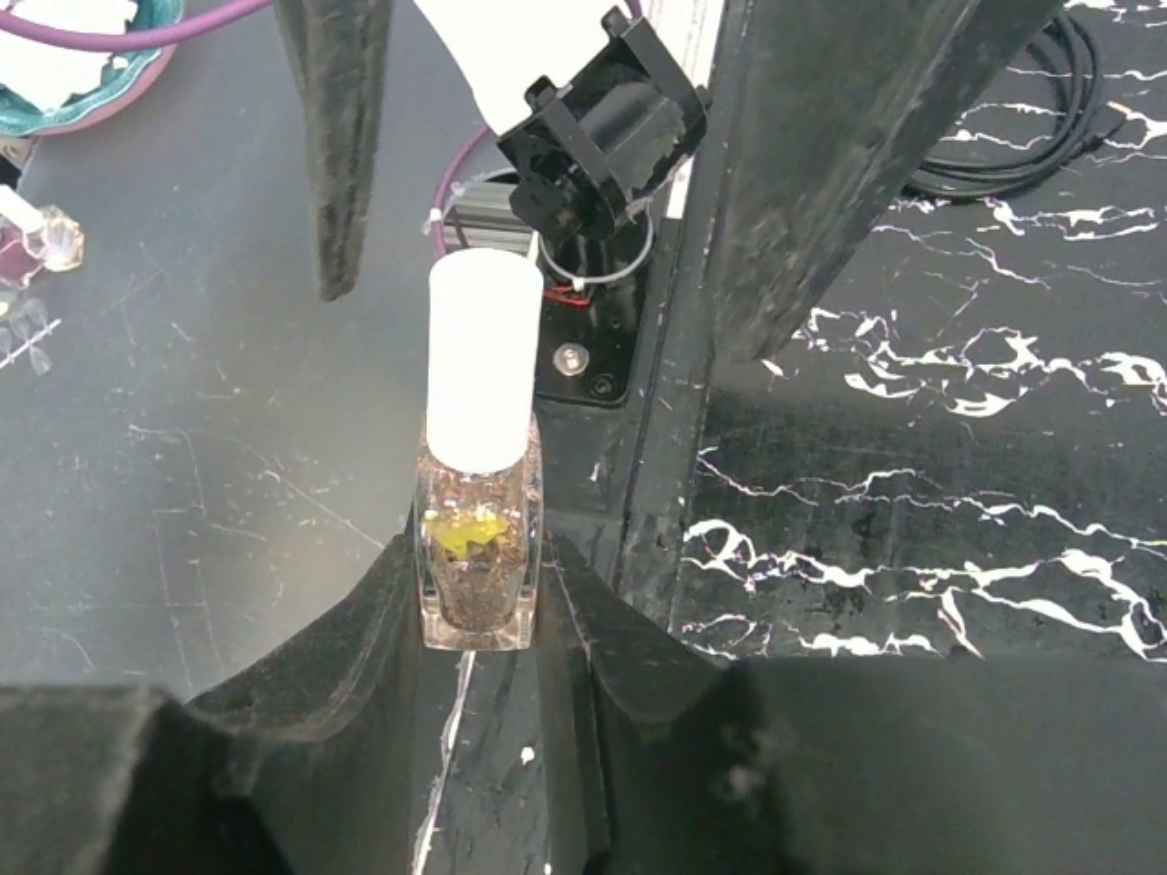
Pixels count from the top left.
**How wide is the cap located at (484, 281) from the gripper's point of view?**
about 1.5 cm

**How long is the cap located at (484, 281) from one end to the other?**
about 3.4 cm

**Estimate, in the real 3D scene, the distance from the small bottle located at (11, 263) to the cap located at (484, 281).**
about 56.4 cm

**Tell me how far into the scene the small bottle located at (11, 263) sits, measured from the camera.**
about 54.7 cm

